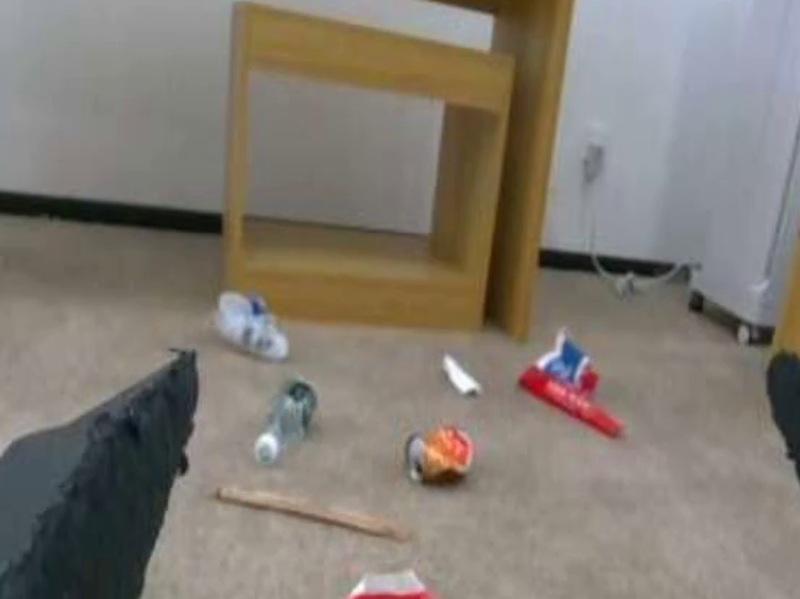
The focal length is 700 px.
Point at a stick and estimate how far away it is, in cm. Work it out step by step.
Pixel: (262, 501)
Opposite edges: (217, 489), (409, 533)
Span in pixels = sqrt((409 - 217)^2 + (533 - 489)^2) = 197 px
Real span: about 25.6 cm
Distance from the camera = focal length * real span / span in pixels = 700 * 25.6 / 197 = 91.0 cm
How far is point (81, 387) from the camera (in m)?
1.10
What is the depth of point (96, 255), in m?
1.66
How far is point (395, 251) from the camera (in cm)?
176.2
